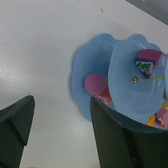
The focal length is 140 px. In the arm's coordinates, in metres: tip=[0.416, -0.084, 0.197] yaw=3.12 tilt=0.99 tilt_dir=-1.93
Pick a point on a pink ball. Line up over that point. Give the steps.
Pink ball: at (94, 84)
Where the gripper would land: (27, 91)
Error right in the image ≈ 0.161 m
Error up in the image ≈ 0.019 m
Image right, in the arm's axes = (cos(yaw), sin(yaw)) = (cos(3.12), sin(3.12)) = (-1.000, 0.022)
Image up, in the arm's axes = (-sin(yaw), cos(yaw)) = (-0.022, -1.000)
Move = error right × image right + error up × image up = 0.161 × (-1.000, 0.022) + 0.019 × (-0.022, -1.000) = (-0.161, -0.015) m
New position = tip + move = (0.416, -0.084) + (-0.161, -0.015) = (0.255, -0.099) m
Distance to move = √((-0.161)² + (-0.015)²) = 0.162 m
Lined up before moving (within 0.02 m)? 0.162 ≥ 0.02, so no
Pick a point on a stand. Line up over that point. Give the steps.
Stand: at (89, 64)
Where the gripper would land: (27, 91)
Error right in the image ≈ 0.164 m
Error up in the image ≈ 0.072 m
Image right, in the arm's axes = (cos(yaw), sin(yaw)) = (cos(3.12), sin(3.12)) = (-1.000, 0.022)
Image up, in the arm's axes = (-sin(yaw), cos(yaw)) = (-0.022, -1.000)
Move = error right × image right + error up × image up = 0.164 × (-1.000, 0.022) + 0.072 × (-0.022, -1.000) = (-0.166, -0.068) m
New position = tip + move = (0.416, -0.084) + (-0.166, -0.068) = (0.250, -0.152) m
Distance to move = √((-0.166)² + (-0.068)²) = 0.179 m
Lined up before moving (within 0.02 m)? 0.179 ≥ 0.02, so no
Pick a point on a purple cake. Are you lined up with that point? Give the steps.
Purple cake: at (147, 61)
Where the gripper would land: (27, 91)
Error right in the image ≈ 0.231 m
Error up in the image ≈ 0.068 m
Image right, in the arm's axes = (cos(yaw), sin(yaw)) = (cos(3.12), sin(3.12)) = (-1.000, 0.022)
Image up, in the arm's axes = (-sin(yaw), cos(yaw)) = (-0.022, -1.000)
Move = error right × image right + error up × image up = 0.231 × (-1.000, 0.022) + 0.068 × (-0.022, -1.000) = (-0.232, -0.063) m
New position = tip + move = (0.416, -0.084) + (-0.232, -0.063) = (0.184, -0.147) m
Distance to move = √((-0.232)² + (-0.063)²) = 0.240 m
Lined up (within 0.02 m)? 0.240 ≥ 0.02, so no
